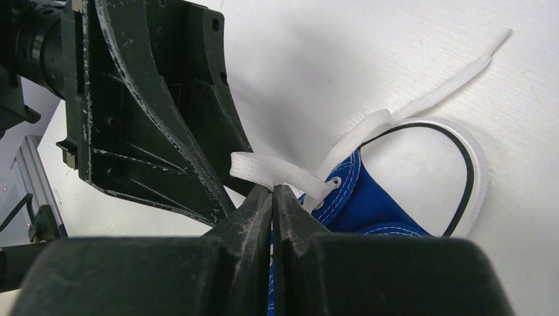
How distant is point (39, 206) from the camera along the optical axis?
49.7 centimetres

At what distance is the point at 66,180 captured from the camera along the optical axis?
0.472 metres

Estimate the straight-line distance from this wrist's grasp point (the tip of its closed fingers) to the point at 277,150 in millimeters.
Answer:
115

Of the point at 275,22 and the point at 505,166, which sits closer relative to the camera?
the point at 505,166

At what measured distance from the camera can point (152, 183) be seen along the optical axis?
153 mm

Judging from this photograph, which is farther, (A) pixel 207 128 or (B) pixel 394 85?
(B) pixel 394 85

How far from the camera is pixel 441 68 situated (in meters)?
0.199

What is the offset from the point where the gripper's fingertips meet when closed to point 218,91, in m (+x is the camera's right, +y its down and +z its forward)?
(-0.033, -0.058, 0.023)

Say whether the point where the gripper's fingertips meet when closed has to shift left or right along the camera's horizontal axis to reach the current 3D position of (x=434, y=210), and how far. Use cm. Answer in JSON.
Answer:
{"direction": "right", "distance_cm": 9.0}

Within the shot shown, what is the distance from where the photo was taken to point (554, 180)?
16.1 centimetres

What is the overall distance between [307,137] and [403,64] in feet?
0.304

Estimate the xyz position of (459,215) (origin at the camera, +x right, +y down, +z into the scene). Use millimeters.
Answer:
(100, 32, 154)

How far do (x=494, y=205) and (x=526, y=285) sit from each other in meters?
0.046

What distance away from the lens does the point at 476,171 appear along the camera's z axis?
152mm

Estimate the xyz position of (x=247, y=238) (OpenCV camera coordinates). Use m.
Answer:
(-0.008, 0.023, 0.081)

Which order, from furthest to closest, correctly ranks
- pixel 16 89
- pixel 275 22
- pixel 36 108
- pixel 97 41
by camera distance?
pixel 36 108 → pixel 275 22 → pixel 16 89 → pixel 97 41

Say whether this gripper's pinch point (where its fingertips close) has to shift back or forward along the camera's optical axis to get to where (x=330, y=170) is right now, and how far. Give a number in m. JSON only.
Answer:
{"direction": "forward", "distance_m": 0.053}

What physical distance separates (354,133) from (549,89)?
114mm

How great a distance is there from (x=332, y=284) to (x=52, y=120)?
26.45 inches

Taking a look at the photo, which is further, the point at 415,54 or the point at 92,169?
the point at 415,54

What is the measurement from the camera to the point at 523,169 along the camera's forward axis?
6.62 inches

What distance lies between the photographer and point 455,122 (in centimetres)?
19.0

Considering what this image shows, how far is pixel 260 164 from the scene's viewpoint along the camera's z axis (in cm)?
15.1

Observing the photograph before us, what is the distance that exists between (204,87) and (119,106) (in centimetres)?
4.9

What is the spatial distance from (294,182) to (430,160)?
77mm

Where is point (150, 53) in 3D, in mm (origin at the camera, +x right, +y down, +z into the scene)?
(-58, -47, 129)

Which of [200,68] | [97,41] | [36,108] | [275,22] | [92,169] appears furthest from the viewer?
[36,108]
